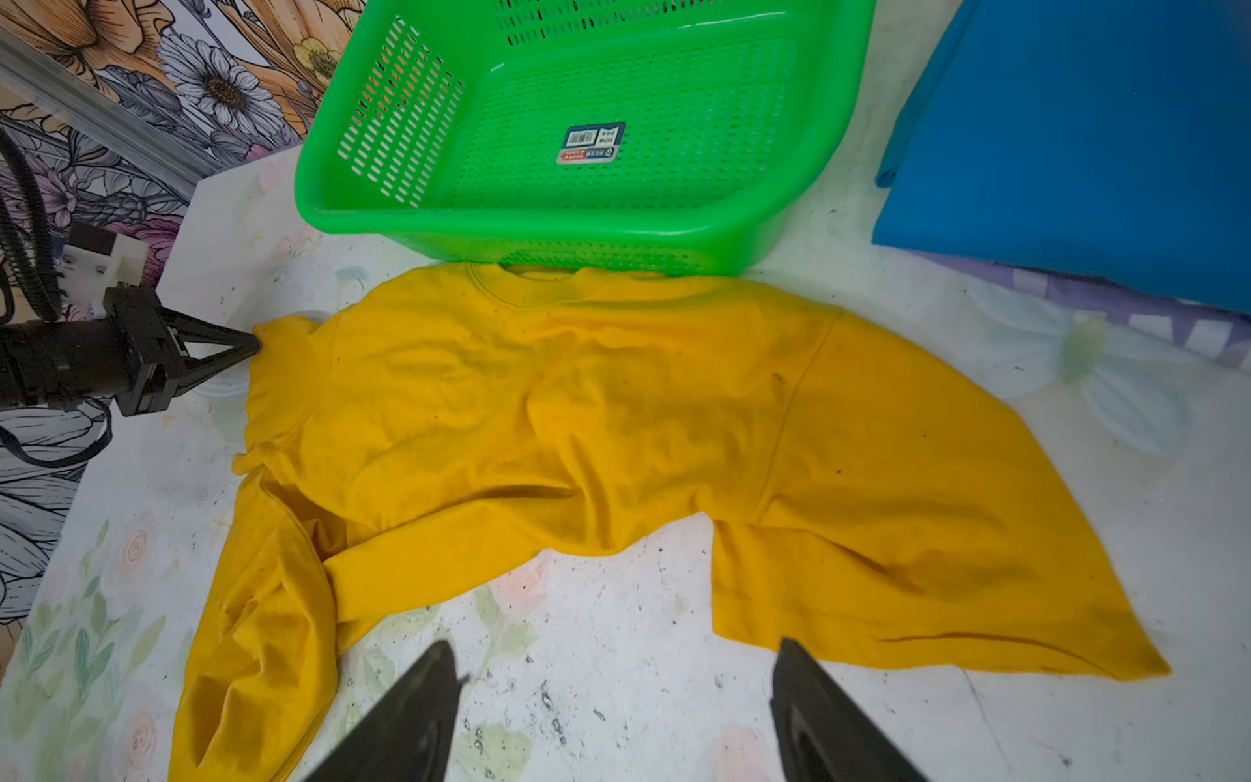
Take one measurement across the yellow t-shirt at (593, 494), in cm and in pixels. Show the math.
True size ≈ 56.4 cm
Edge pixels: (228, 537), (1035, 443)
Size in the image = √((1035 − 228)² + (537 − 443)²) = 812 px
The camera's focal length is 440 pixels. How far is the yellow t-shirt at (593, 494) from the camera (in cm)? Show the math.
Depth = focal length × true size ÷ size in the image = 440 × 56.4 ÷ 812 = 30.6 cm
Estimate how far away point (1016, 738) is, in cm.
17.9
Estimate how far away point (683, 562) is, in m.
0.247
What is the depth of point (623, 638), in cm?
24.7
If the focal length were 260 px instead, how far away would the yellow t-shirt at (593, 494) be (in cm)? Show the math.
Depth = focal length × true size ÷ size in the image = 260 × 56.4 ÷ 812 = 18.1 cm
